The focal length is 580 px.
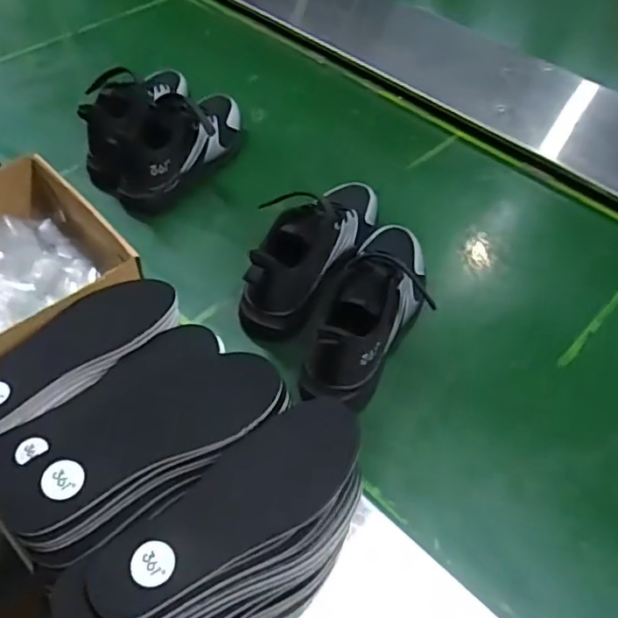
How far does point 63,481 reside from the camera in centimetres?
39.5

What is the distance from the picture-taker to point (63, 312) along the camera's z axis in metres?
0.514

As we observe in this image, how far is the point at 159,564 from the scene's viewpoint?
36.9cm

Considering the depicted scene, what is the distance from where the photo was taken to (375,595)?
1.076 m

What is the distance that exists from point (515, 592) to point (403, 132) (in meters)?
0.646

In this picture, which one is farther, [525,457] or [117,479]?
[525,457]

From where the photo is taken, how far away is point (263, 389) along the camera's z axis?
45.2 centimetres

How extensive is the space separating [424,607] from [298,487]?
2.402 ft

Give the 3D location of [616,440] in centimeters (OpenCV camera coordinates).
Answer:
(30.9, 13.2, 57.9)

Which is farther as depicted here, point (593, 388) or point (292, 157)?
point (292, 157)

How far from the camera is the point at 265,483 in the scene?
17.05 inches

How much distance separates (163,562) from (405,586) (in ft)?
2.681

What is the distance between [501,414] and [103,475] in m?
0.398

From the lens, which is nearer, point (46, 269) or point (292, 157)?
point (46, 269)

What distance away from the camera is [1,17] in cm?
112.3

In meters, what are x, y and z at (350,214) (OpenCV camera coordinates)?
(0.049, -0.111, 0.674)

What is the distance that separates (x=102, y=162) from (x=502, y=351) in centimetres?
56.1

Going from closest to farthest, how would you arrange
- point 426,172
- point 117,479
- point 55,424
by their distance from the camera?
point 117,479 → point 55,424 → point 426,172

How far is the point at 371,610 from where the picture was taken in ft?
3.490

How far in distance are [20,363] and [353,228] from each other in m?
0.379

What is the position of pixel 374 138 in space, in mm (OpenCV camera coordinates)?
(99, -258, 872)

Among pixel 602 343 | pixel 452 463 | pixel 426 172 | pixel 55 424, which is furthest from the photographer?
pixel 426 172

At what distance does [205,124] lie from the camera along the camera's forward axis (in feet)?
2.445
